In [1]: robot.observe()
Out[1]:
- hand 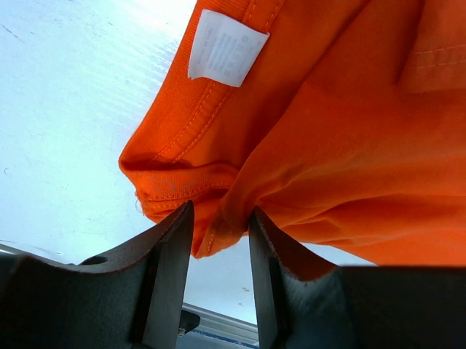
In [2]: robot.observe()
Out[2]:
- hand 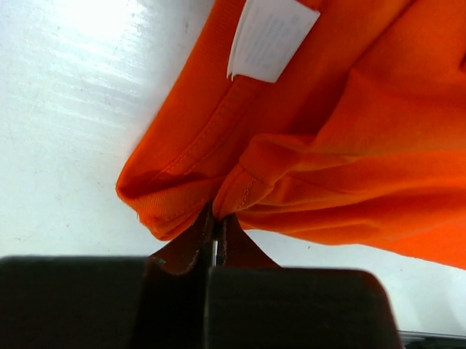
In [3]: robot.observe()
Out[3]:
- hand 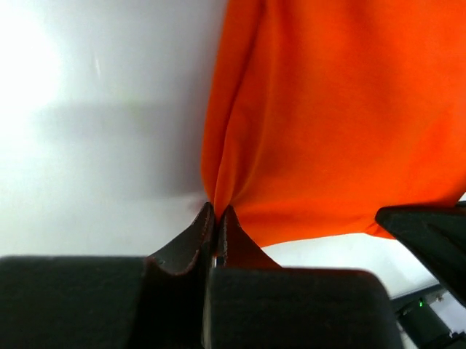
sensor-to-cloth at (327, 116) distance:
14 cm
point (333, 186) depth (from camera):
17 cm
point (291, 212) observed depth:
18 cm
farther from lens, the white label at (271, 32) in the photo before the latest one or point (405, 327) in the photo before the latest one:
Point (405, 327) in the photo before the latest one
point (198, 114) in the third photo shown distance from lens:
13 cm
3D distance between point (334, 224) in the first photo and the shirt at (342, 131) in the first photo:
7 cm
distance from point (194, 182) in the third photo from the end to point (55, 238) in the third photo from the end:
19 cm
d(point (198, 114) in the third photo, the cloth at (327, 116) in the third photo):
7 cm
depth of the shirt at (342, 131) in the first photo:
12 cm
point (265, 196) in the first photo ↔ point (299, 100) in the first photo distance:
5 cm
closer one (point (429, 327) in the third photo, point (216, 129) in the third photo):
Point (216, 129) in the third photo
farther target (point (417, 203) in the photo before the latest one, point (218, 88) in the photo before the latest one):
Point (417, 203) in the photo before the latest one
